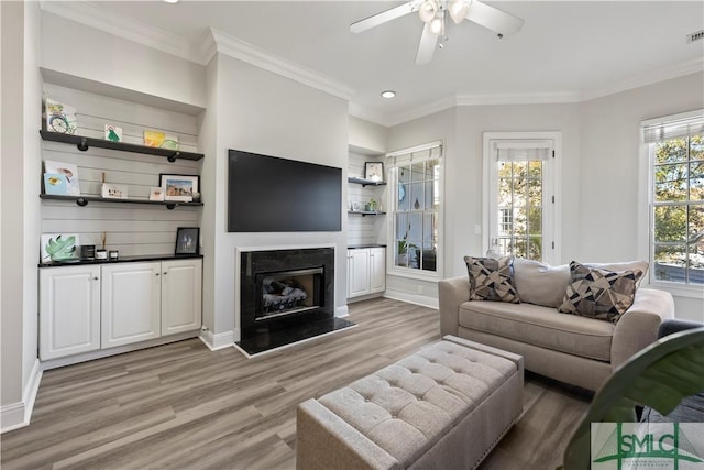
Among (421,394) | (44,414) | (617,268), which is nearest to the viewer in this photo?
(421,394)

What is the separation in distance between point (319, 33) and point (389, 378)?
2.93 meters

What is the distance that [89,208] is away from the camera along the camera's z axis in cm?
289

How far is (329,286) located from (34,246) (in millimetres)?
2587

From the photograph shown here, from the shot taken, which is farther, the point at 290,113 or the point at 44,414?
the point at 290,113

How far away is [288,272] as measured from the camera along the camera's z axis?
11.4 ft

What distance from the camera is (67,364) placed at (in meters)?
2.61

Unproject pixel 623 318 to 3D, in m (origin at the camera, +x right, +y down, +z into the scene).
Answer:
(1.76, 0.54, 2.08)

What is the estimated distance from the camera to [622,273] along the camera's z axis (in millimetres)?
2395

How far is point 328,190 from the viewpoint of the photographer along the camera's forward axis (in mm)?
3855

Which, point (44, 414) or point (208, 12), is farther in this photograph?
point (208, 12)

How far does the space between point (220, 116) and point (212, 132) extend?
18cm

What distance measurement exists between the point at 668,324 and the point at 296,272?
116 inches

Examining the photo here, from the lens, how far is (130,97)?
2.97m

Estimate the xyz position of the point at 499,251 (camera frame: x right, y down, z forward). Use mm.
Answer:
(1971, 220, 4250)

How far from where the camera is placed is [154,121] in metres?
3.20

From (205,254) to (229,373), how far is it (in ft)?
4.08

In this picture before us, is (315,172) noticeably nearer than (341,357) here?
No

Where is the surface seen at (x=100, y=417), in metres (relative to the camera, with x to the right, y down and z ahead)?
(-1.53, 1.11, 1.94)

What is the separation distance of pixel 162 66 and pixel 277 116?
112cm

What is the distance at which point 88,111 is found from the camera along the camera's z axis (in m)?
2.88

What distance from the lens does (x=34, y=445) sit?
170 centimetres

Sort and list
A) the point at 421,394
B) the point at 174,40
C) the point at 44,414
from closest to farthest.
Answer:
the point at 421,394, the point at 44,414, the point at 174,40
